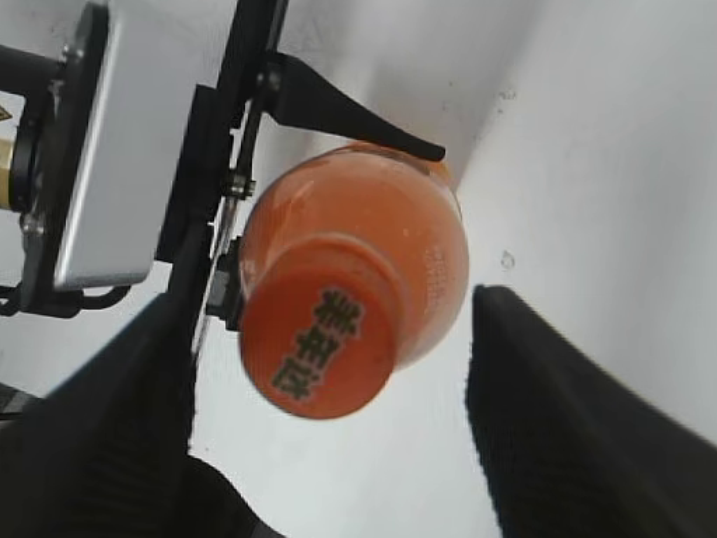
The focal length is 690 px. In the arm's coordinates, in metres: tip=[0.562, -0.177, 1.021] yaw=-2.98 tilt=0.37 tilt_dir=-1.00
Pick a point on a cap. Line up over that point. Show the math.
Cap: pixel (317, 345)
Going straight down, the gripper lands at: (333, 341)
Offset right in the picture ≈ -0.003 m
Offset up in the picture ≈ -0.001 m
Picture right, in the arm's axes = (cos(yaw), sin(yaw)) = (cos(-2.98), sin(-2.98)) = (-0.987, -0.161)
Picture up, in the arm's axes = (-sin(yaw), cos(yaw)) = (0.161, -0.987)
Move = offset right * picture right + offset up * picture up = -0.003 * (-0.987, -0.161) + (-0.001) * (0.161, -0.987) = (0.003, 0.001) m
Target = tip + move = (0.562, -0.177) + (0.003, 0.001) = (0.565, -0.176) m
Length of the move = sqrt(0.003^2 + 0.001^2) = 0.003 m
Lined up before the move (within 0.02 m)? 0.003 < 0.02, so yes
